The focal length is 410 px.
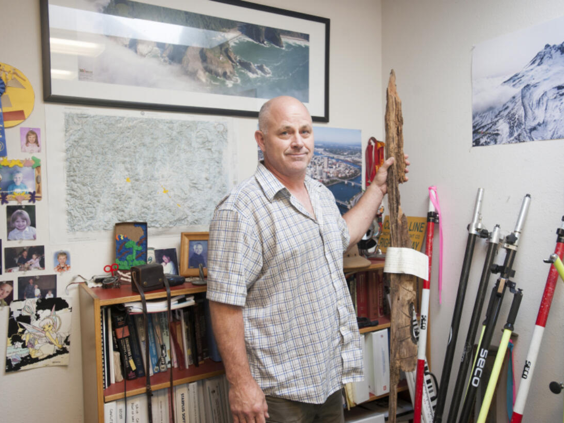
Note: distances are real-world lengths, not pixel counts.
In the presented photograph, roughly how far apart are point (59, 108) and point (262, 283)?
106 centimetres

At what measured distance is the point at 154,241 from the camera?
5.86ft

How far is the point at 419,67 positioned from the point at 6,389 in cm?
229

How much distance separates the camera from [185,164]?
184 centimetres

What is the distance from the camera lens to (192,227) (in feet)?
6.08

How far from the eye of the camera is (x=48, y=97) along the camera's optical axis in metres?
1.58

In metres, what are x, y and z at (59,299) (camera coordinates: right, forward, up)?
(-0.86, 1.63, -0.34)

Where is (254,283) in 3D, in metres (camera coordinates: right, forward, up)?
(-0.09, 1.30, -0.23)

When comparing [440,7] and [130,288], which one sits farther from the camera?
[440,7]

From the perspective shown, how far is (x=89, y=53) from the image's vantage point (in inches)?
64.5

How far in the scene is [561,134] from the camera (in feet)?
4.97

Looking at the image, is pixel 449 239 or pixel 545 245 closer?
pixel 545 245

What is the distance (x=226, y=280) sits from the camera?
120 centimetres

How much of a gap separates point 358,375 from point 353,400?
0.52 meters

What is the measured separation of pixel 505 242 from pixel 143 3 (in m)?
1.77

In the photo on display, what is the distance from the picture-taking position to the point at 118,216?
172 centimetres

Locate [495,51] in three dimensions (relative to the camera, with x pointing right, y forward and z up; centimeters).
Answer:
(91, 174, 68)

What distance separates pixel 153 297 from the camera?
1.47 metres

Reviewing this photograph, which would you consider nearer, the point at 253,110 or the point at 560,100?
the point at 560,100

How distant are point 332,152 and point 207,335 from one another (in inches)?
44.9

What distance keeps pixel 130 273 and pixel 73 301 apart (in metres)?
0.24
